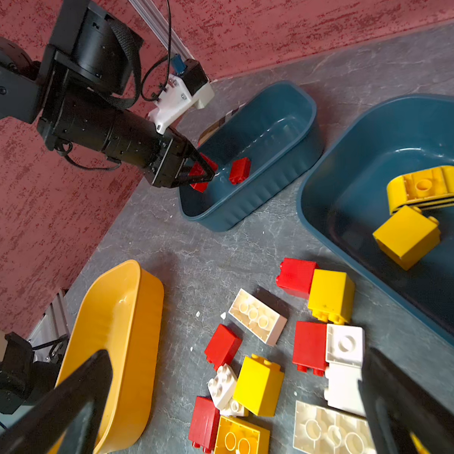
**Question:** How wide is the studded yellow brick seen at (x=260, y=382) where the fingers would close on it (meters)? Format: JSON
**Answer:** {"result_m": 0.043}

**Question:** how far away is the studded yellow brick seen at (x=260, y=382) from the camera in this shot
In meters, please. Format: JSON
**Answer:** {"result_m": 0.245}

